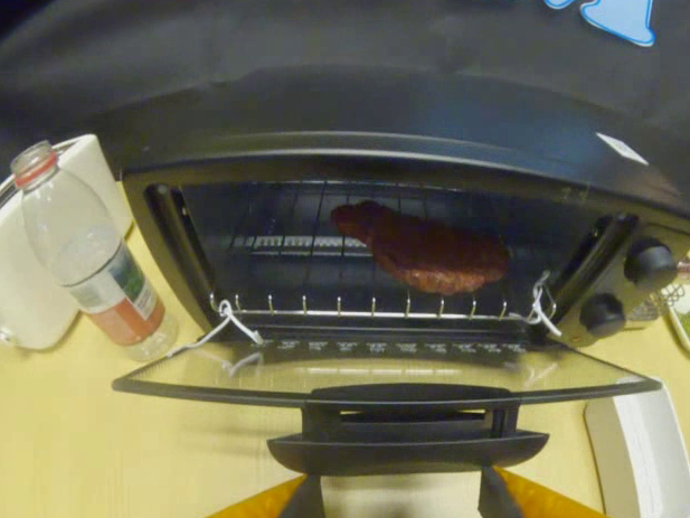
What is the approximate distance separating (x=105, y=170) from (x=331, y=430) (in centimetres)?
42.7

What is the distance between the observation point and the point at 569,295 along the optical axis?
8.54 inches

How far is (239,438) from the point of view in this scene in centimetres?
20.4

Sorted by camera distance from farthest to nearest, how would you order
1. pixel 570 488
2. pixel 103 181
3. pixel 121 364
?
pixel 103 181, pixel 121 364, pixel 570 488

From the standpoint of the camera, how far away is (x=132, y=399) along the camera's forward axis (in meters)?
0.224

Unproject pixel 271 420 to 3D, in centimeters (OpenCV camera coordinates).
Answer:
(-5.3, 12.0, 21.5)

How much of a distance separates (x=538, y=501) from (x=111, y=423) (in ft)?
0.940

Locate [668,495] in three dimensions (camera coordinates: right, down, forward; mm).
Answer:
(251, 196, 128)

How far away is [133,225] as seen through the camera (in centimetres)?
40.9

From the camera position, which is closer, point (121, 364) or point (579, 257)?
point (579, 257)

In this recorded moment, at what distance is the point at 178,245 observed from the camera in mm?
208

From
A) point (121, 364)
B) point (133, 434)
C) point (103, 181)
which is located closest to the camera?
point (133, 434)

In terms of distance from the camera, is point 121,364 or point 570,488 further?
point 121,364

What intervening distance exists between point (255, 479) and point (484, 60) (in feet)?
1.899

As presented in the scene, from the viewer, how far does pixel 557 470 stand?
0.175 m

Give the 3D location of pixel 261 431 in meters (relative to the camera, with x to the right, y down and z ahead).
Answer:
(-0.060, 0.126, 0.208)

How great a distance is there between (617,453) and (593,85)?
0.555 metres

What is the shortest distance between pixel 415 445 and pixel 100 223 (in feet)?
0.772

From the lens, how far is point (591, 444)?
18.8 centimetres

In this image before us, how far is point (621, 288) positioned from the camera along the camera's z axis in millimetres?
197

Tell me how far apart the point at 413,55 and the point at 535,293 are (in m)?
0.391

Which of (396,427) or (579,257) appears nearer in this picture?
(396,427)

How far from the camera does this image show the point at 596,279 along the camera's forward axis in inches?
7.74
